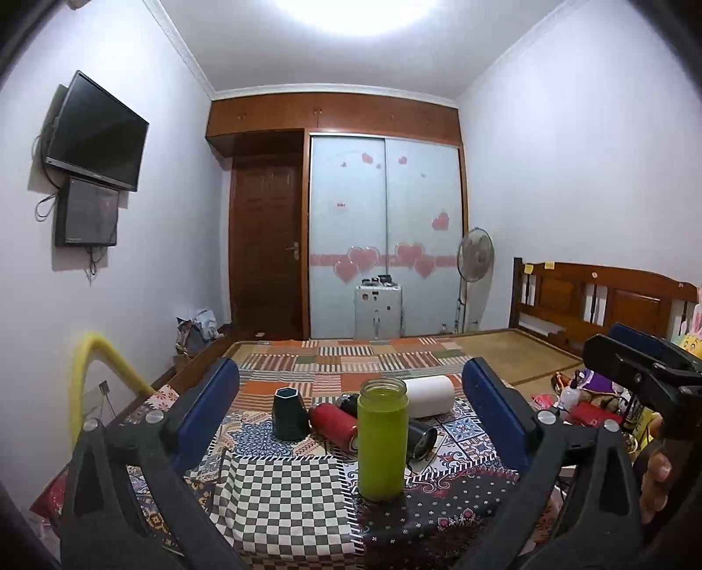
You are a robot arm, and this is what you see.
Depth to the point at (278, 356), please. (Unit: meters) Round it. 1.3 m
Compare the point at (534, 193) with the point at (319, 259): which one is closer to the camera? the point at (534, 193)
Work out which of the point at (518, 340) and the point at (394, 232) is closer to the camera. the point at (518, 340)
From the camera, how far is the point at (484, 305)? (Unit: meters) Round it. 2.2 m
If you stretched a string from the point at (394, 232) straight to the point at (430, 204), how long would it be? (Unit: meters) Round it. 0.5 m
Depth to the point at (430, 204), please. (Unit: meters) Round it. 2.4 m
